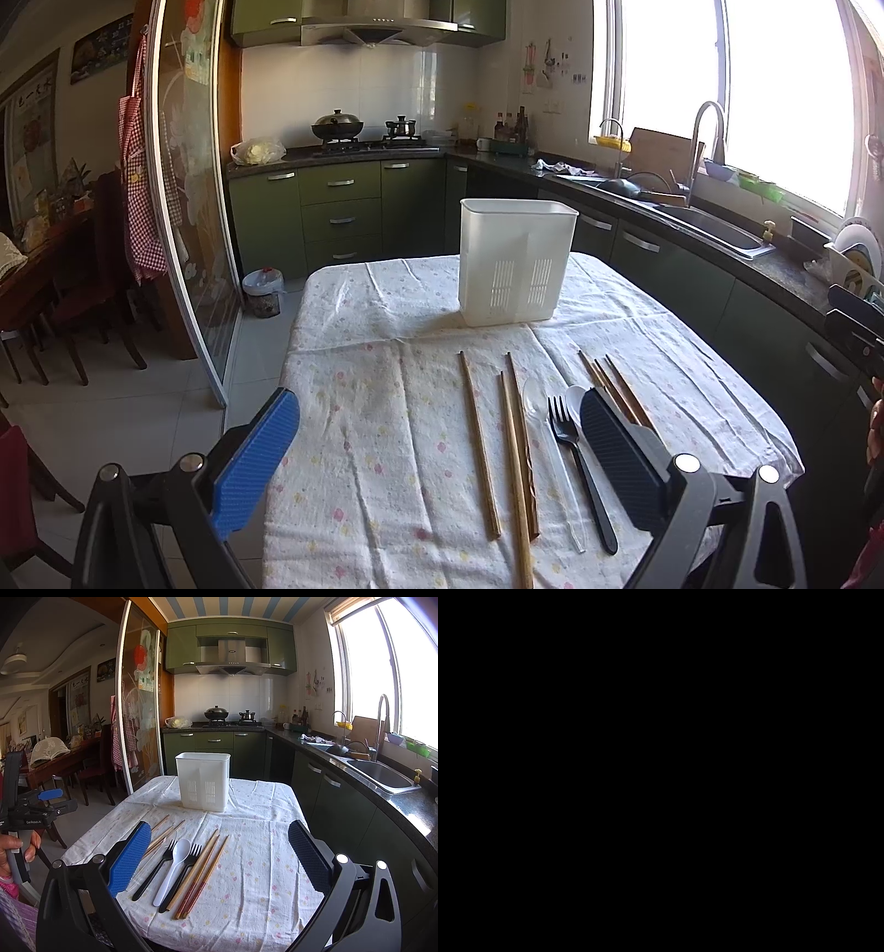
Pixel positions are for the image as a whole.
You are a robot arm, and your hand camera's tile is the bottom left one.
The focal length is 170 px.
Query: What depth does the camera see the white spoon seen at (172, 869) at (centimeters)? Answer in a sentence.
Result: The camera sees the white spoon seen at (172, 869) at a depth of 28.0 centimetres.
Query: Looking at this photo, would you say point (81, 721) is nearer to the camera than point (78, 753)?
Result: No.
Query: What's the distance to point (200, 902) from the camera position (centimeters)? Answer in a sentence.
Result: The camera sees point (200, 902) at a depth of 22.1 centimetres.
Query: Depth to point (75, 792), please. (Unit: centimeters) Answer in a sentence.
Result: In this image, the depth of point (75, 792) is roughly 205.2 centimetres.
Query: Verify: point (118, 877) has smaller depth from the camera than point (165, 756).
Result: Yes.
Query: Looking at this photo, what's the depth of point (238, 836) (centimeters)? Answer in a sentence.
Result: The distance between the lens and point (238, 836) is 38.5 centimetres.
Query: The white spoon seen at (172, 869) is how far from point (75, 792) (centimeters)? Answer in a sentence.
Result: The distance separating point (75, 792) and the white spoon seen at (172, 869) is roughly 287.6 centimetres.
